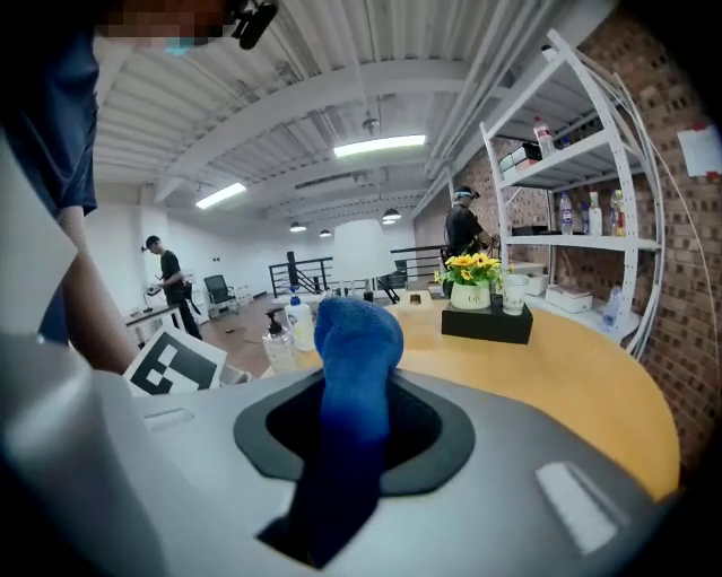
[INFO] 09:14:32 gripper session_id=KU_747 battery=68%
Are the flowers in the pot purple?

No, the flowers are yellow.

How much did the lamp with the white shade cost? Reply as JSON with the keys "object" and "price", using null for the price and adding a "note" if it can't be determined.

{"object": "lamp with the white shade", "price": null, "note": "The price can't be told from the photo."}

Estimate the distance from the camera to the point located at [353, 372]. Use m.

0.08 m

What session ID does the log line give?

The session ID is KU_747.

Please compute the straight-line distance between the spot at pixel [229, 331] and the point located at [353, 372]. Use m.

3.33 m

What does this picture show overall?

A fisheye view from a gripper holds a fuzzy blue item over a wooden table with yellow flowers and a lamp, in a large room with shelving and several people.

